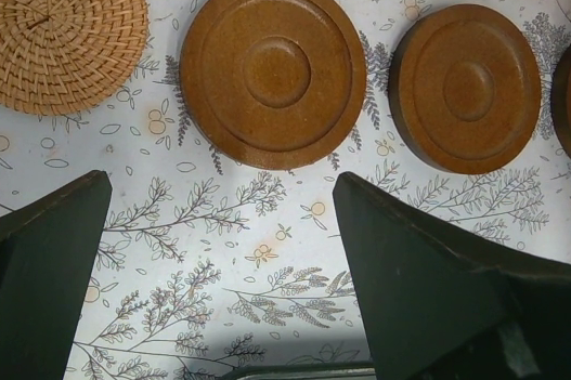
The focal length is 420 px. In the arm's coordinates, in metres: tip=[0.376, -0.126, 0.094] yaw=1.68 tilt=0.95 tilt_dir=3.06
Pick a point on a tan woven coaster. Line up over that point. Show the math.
Tan woven coaster: at (41, 22)
Where the gripper would land: (182, 168)
Error right in the image ≈ -0.072 m
Error up in the image ≈ 0.074 m
Image right, in the arm's axes = (cos(yaw), sin(yaw)) = (cos(1.68), sin(1.68)) = (-0.109, 0.994)
Image up, in the arm's axes = (-sin(yaw), cos(yaw)) = (-0.994, -0.109)
Move = error right × image right + error up × image up = -0.072 × (-0.109, 0.994) + 0.074 × (-0.994, -0.109) = (-0.066, -0.080) m
Goal = tip + move = (0.376, -0.126) + (-0.066, -0.080) = (0.310, -0.206) m
Distance to move = √((-0.066)² + (-0.080)²) = 0.104 m
Lined up to begin with (within 0.02 m)? 0.104 ≥ 0.02, so no
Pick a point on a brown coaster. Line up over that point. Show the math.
Brown coaster: at (273, 63)
Where the gripper would land: (182, 168)
Error right in the image ≈ 0.050 m
Error up in the image ≈ 0.060 m
Image right, in the arm's axes = (cos(yaw), sin(yaw)) = (cos(1.68), sin(1.68)) = (-0.109, 0.994)
Image up, in the arm's axes = (-sin(yaw), cos(yaw)) = (-0.994, -0.109)
Move = error right × image right + error up × image up = 0.050 × (-0.109, 0.994) + 0.060 × (-0.994, -0.109) = (-0.065, 0.043) m
Goal = tip + move = (0.376, -0.126) + (-0.065, 0.043) = (0.311, -0.083) m
Distance to move = √((-0.065)² + 0.043²) = 0.078 m
Lined up to begin with (within 0.02 m)? 0.078 ≥ 0.02, so no
